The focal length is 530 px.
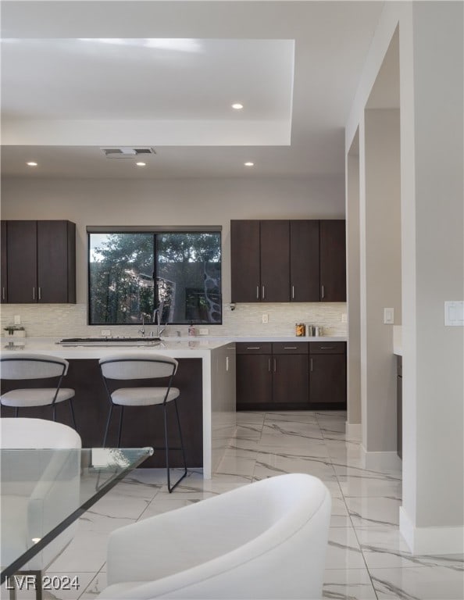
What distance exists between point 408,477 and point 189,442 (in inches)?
66.8

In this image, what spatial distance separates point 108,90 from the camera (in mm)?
4746

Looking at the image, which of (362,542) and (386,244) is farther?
(386,244)

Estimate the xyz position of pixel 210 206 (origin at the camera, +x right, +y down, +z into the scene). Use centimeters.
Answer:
(-28, -124, 700)

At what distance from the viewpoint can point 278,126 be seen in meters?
5.57

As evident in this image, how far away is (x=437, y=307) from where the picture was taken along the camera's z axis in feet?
8.45

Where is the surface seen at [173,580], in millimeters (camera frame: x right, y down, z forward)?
(-104, 503, 948)

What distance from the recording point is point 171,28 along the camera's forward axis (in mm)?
3332

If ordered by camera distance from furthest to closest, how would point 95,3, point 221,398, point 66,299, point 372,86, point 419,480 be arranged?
point 66,299 → point 221,398 → point 372,86 → point 95,3 → point 419,480

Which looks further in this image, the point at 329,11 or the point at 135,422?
the point at 135,422

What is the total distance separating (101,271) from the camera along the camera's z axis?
7031 mm

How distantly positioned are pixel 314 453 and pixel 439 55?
3.11m

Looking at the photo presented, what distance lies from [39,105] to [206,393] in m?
3.36

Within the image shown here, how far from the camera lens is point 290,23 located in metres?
3.28

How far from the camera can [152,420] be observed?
3.89 m

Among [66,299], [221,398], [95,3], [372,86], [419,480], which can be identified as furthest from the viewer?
[66,299]

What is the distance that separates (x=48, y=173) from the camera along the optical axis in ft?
21.9

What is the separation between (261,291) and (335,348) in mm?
1162

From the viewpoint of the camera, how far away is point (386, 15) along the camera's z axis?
3111 mm

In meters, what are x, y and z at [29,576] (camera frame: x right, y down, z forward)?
(-0.88, 1.21, 2.31)

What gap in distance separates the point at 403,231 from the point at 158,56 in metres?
2.49

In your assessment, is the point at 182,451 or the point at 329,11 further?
the point at 182,451

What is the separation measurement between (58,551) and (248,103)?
4.38 metres
